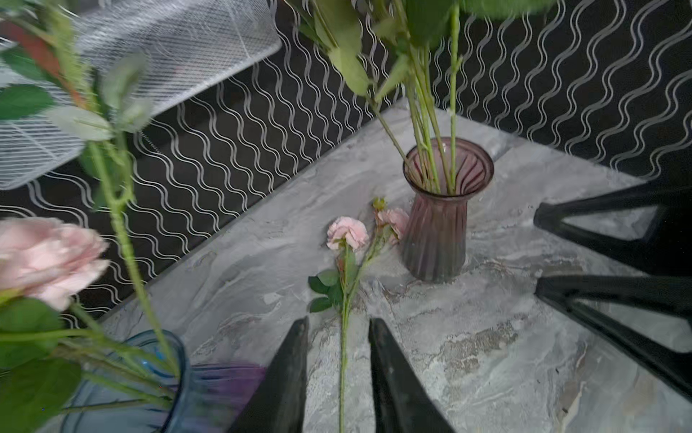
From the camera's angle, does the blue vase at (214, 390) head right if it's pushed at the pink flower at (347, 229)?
yes
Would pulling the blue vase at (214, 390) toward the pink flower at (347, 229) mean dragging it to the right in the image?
yes
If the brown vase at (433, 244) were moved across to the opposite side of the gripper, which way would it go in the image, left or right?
left
